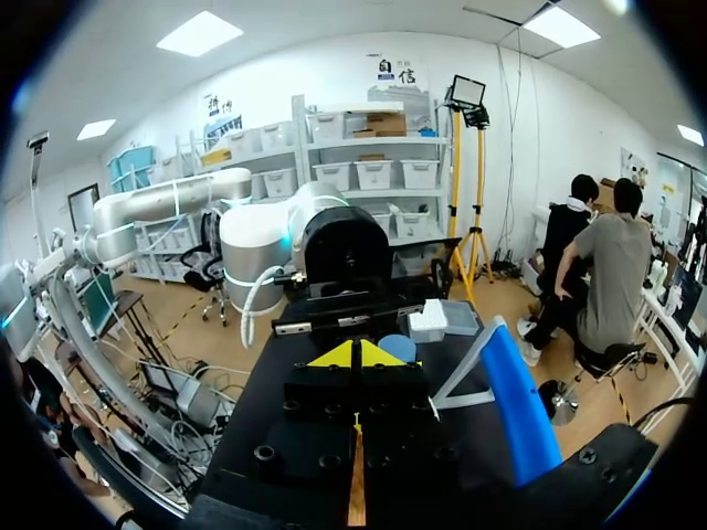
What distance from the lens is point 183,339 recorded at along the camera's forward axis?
1.623 meters

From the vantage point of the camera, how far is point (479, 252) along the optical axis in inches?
94.00

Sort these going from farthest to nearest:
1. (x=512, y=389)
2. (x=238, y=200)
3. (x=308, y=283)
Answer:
(x=238, y=200) > (x=512, y=389) > (x=308, y=283)

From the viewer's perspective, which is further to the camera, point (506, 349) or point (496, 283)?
point (496, 283)

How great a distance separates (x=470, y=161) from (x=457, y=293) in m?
1.323

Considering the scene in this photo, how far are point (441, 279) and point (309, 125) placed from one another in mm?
1532

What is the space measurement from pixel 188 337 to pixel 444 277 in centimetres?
220.9

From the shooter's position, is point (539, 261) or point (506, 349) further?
point (539, 261)

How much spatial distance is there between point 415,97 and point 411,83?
164 millimetres

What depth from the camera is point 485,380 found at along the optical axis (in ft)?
1.555

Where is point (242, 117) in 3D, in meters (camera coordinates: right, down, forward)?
(-1.283, -1.559, 2.008)

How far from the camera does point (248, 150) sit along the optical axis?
1.717 meters

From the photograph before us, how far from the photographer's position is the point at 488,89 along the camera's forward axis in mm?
1648

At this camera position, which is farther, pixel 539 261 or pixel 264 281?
pixel 539 261

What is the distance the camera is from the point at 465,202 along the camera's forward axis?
2188 millimetres

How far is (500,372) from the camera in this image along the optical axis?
26.3 cm

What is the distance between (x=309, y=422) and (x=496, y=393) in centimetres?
31.9

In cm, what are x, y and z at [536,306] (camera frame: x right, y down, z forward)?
(151.3, 40.9, 153.1)

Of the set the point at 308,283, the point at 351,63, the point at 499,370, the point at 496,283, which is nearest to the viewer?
the point at 308,283

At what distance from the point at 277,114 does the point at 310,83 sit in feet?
1.552

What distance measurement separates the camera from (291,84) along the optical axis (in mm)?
1838

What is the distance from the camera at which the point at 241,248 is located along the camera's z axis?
285mm

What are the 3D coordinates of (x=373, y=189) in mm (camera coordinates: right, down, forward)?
(123, -547, 1796)
